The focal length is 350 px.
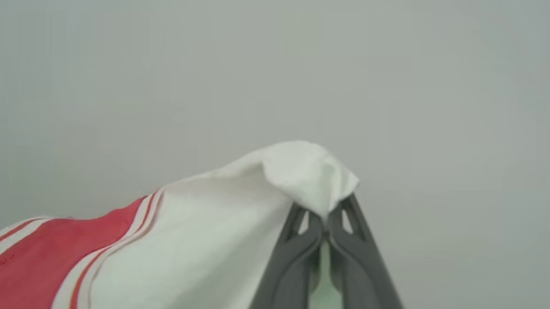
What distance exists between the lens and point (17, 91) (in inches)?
17.72

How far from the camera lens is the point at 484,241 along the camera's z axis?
0.382 m

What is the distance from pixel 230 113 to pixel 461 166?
278 millimetres

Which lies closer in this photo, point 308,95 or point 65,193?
point 308,95

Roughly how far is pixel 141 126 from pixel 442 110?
35.3cm

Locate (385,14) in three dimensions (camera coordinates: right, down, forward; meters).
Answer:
(0.115, -0.146, 0.348)

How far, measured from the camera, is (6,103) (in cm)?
45.7

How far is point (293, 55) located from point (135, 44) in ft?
0.582

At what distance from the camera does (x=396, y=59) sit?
0.358 m

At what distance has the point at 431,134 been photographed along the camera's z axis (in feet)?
1.227

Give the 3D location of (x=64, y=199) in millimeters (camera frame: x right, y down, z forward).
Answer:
(-279, 60, 485)

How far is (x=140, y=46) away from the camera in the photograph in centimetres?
40.6

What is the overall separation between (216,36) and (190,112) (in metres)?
0.093

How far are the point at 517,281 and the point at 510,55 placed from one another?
10.63 inches

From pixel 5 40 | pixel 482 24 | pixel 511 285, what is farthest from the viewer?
pixel 5 40

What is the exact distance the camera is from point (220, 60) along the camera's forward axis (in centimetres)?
39.4

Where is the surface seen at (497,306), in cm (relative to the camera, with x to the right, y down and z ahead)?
(27.8, 19.1, 38.4)

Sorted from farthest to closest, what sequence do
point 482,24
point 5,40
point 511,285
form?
point 5,40 > point 511,285 > point 482,24

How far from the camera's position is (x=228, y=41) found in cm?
38.6

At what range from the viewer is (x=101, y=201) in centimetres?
47.7

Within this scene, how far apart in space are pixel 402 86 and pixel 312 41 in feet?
0.361

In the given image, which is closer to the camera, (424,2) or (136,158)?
(424,2)
